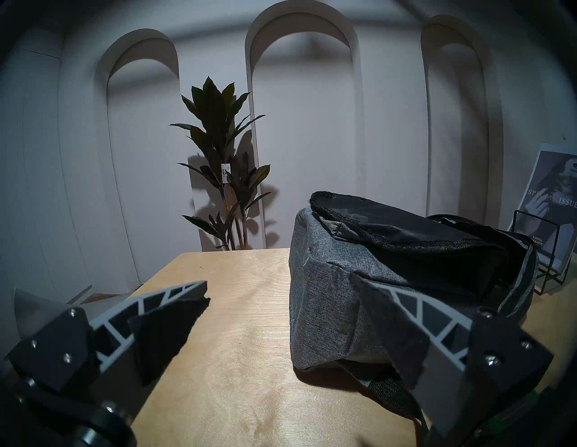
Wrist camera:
the spot at (281, 388) to the spot at (307, 163) dist (metres): 1.7
the spot at (332, 56) / the spot at (151, 193) distance (metres): 1.8
the spot at (332, 56)/the spot at (151, 193) farther from lens: spot at (151, 193)
